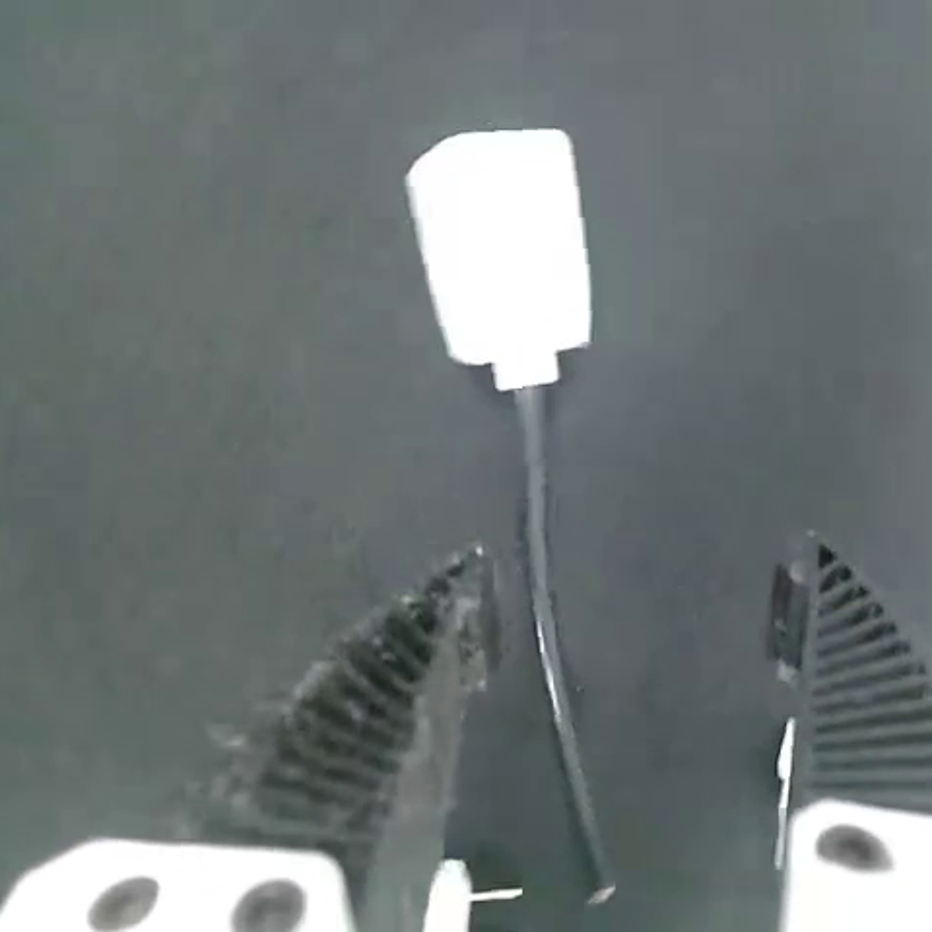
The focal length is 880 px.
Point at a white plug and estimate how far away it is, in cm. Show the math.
Position in the image: (496, 195)
Edges: (484, 132), (521, 388)
Size in pixels = √((521 − 484)² + (388 − 132)²) = 259 px
Actual size ≈ 5.9 cm
Distance = focal length × actual size ÷ size in pixels = 880 × 5.9 ÷ 259 = 20.0 cm
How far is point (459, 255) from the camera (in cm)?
20.3
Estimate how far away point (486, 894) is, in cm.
23.4
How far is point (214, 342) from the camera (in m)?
0.186
